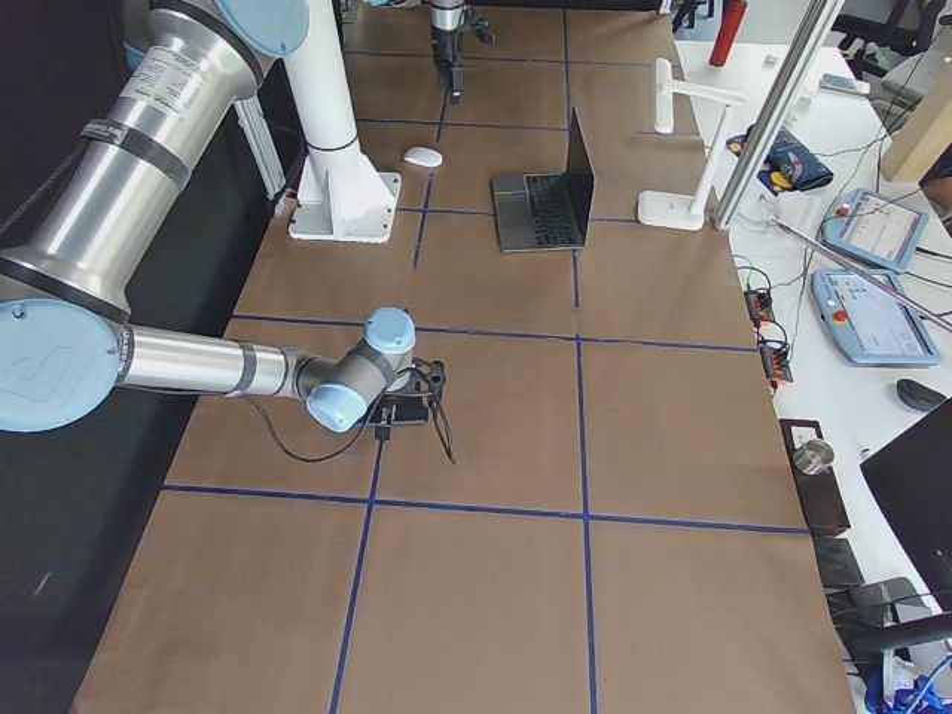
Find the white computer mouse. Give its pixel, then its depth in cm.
(414, 155), 158.6 cm
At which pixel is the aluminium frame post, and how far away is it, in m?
(815, 24), 1.021 m
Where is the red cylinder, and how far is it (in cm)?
(726, 31), 204.3 cm
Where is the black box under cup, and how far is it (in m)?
(823, 506), 1.057 m
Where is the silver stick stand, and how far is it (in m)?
(872, 277), 1.432 m
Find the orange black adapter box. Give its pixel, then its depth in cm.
(760, 305), 137.9 cm
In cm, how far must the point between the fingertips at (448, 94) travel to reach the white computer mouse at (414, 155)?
23.3
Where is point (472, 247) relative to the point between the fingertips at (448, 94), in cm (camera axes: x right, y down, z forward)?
6.1, 39.0, 0.3
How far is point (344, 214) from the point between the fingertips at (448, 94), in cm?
40.6
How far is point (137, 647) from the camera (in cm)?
88.9
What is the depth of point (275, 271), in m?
1.35
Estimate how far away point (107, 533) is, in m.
1.04
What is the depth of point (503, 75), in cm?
187.7
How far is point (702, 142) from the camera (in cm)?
163.6
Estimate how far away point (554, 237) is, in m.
1.42
